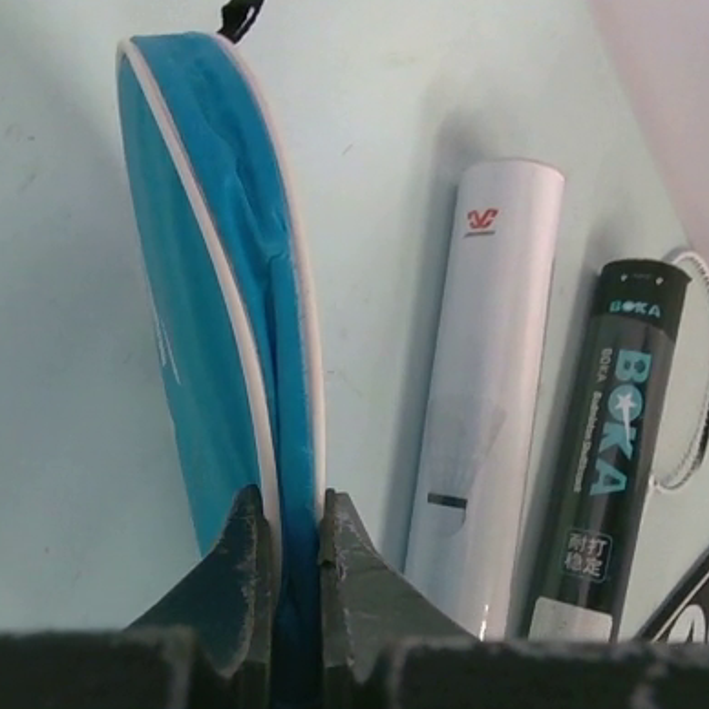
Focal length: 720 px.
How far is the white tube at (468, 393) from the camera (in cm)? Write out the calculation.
True span: about 6.3 cm
Edge pixels: (430, 388), (534, 403)
Span in the image = sqrt((534 - 430)^2 + (403 - 388)^2) = 105 px
Distance = focal length * true span / span in the image = 720 * 6.3 / 105 = 43.2 cm
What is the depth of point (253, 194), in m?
0.133
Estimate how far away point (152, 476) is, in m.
0.340
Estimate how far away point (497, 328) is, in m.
0.420
